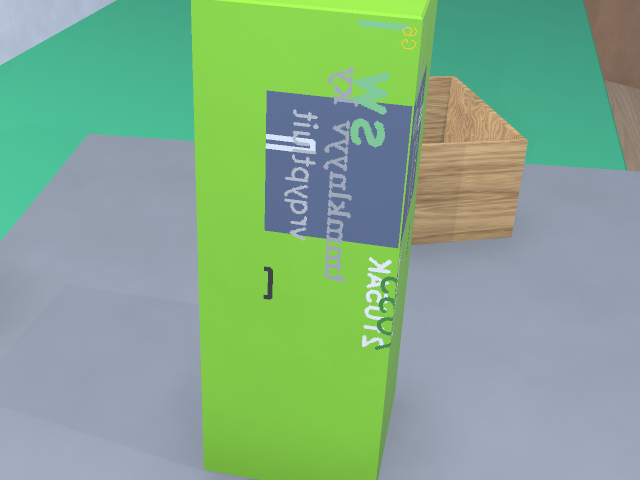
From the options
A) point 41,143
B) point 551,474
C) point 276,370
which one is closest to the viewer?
point 276,370

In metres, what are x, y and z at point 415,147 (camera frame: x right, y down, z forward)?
(0.034, -0.033, 0.310)

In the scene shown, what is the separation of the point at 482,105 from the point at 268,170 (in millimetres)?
321

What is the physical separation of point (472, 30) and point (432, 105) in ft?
1.33

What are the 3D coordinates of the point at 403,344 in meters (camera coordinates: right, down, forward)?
(0.043, 0.054, 0.451)

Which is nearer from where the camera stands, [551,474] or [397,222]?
[397,222]

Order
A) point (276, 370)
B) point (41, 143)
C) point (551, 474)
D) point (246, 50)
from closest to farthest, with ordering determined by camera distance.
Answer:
point (246, 50)
point (276, 370)
point (551, 474)
point (41, 143)

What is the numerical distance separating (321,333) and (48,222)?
292 mm

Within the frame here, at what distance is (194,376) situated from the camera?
16.53 inches

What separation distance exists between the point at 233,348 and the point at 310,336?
0.03 meters

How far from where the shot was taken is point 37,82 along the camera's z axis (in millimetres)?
781

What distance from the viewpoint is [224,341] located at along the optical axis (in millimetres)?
330

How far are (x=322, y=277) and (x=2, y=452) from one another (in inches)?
6.62

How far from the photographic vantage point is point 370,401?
12.99 inches

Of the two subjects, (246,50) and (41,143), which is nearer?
(246,50)

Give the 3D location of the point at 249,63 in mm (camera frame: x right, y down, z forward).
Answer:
(-22, -56, 276)

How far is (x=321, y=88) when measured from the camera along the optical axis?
0.902 ft

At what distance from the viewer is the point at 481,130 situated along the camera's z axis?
584 millimetres

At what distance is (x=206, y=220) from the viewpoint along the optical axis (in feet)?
1.00

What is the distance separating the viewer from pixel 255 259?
0.31 meters

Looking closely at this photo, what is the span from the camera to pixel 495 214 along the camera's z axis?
1.799 ft

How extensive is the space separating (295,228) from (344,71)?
0.06m

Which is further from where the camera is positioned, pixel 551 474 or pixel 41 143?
pixel 41 143
